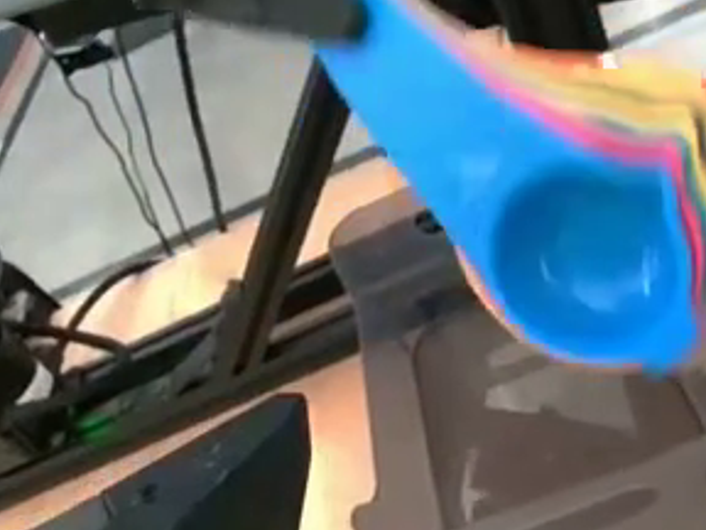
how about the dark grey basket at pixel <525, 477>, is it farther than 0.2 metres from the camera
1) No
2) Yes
2
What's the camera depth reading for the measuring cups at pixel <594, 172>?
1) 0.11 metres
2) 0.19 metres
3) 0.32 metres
2
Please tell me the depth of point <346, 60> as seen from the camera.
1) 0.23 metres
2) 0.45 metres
1
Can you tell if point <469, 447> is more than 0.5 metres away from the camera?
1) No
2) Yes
1
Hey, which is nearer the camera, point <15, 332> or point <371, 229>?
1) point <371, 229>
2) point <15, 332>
1
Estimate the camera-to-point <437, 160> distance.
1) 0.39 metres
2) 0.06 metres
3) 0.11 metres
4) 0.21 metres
4
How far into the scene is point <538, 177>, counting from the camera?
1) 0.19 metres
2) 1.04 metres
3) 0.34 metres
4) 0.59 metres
1
